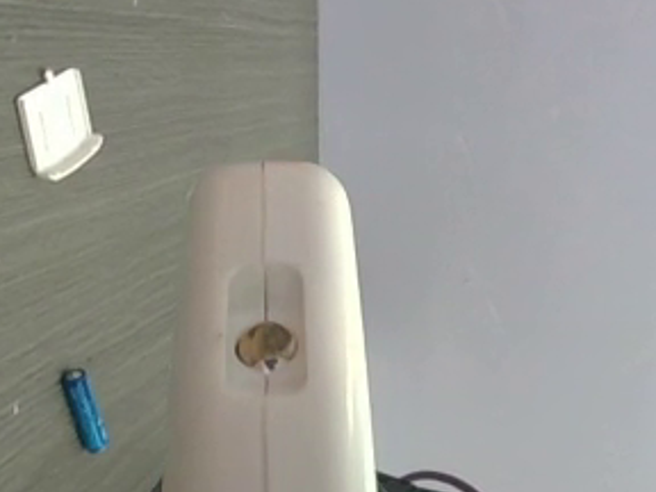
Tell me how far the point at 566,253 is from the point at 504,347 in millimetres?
106

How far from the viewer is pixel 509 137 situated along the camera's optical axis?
2.723 ft

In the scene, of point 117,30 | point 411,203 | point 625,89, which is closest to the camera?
point 117,30

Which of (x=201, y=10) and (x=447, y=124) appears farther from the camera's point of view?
(x=447, y=124)

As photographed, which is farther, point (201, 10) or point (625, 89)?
point (625, 89)

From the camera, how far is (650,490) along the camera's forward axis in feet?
2.82

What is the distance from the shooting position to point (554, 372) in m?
0.86

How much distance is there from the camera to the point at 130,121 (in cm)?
44.8

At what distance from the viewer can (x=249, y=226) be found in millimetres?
86

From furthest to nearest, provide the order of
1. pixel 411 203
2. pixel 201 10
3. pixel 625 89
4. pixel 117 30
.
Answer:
pixel 411 203
pixel 625 89
pixel 201 10
pixel 117 30

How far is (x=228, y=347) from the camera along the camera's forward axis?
0.08 m

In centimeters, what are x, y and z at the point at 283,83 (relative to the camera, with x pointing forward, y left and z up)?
(71.3, 3.5, 12.4)

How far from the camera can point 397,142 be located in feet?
2.79

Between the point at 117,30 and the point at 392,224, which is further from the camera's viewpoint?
the point at 392,224

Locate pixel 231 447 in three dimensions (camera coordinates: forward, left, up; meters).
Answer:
(0.071, 0.008, -0.016)

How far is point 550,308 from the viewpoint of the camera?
0.85 meters

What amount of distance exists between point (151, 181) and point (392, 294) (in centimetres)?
44.1

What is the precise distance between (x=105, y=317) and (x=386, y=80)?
0.49 meters

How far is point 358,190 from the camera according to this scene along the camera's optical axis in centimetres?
86.5

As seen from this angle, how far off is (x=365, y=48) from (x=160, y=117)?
0.40 meters

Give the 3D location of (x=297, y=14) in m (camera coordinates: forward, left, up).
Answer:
(0.745, 0.025, 0.183)

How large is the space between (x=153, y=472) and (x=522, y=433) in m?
0.50
